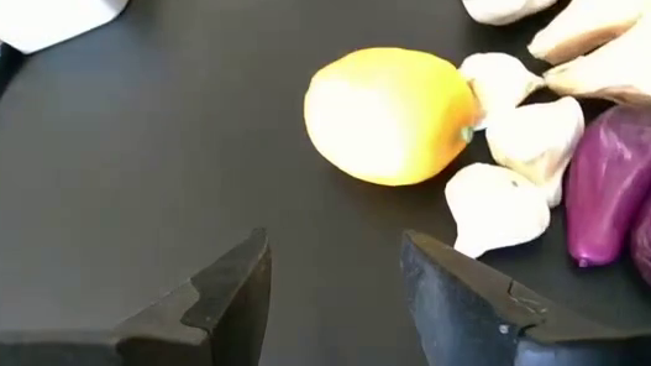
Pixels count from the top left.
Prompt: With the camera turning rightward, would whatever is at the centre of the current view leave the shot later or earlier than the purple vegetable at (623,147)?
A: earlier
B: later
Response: A

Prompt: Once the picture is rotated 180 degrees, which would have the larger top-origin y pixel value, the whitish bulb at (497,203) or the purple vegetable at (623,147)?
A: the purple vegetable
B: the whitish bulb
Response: A

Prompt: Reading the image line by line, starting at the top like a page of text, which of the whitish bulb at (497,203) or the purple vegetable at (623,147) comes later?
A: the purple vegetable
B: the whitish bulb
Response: B

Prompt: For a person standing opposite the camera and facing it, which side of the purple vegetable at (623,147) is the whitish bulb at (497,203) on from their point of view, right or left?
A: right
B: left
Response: A

